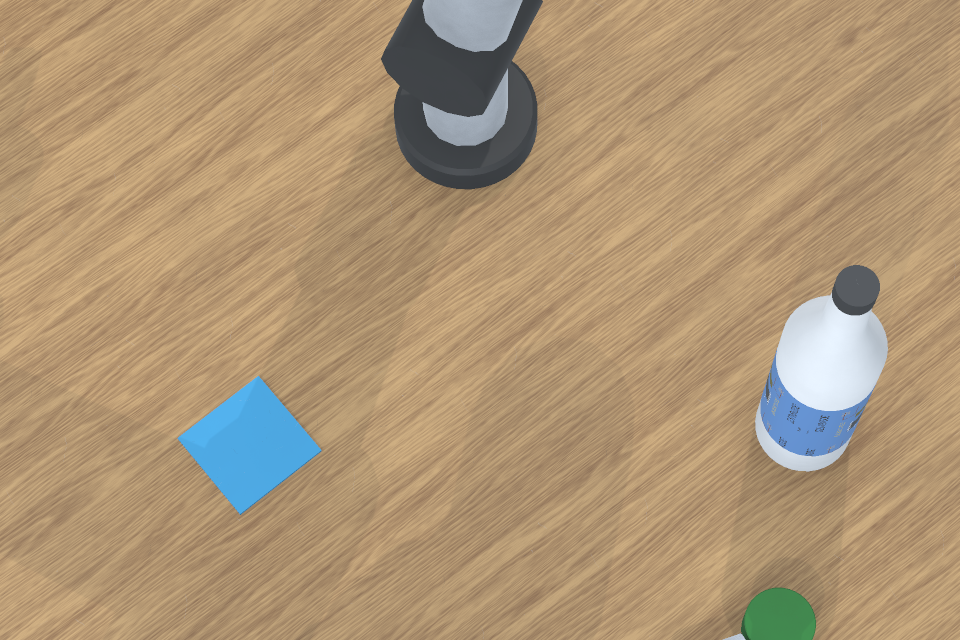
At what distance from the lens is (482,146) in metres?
1.842

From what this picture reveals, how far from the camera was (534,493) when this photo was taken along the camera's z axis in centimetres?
177.4

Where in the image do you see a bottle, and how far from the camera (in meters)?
(823, 374), 1.591 meters

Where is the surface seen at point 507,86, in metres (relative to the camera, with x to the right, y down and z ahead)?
(0.022, -0.188, 1.814)

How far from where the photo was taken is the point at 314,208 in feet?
6.110

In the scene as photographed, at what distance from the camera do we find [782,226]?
185.1 centimetres

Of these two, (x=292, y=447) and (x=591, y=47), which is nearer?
(x=292, y=447)

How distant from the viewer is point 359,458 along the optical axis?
5.858 feet

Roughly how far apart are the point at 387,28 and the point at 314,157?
134mm

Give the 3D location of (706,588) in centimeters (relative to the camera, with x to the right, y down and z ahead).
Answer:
(17.5, 20.7, 174.5)

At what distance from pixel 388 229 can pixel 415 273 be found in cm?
4.5

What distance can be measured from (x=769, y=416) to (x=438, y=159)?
0.347m

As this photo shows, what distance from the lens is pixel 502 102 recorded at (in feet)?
5.932

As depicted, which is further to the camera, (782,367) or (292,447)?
(292,447)

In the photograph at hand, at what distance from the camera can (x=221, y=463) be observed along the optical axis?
5.849 feet

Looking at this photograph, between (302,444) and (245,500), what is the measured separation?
63mm

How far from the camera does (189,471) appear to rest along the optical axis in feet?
5.852
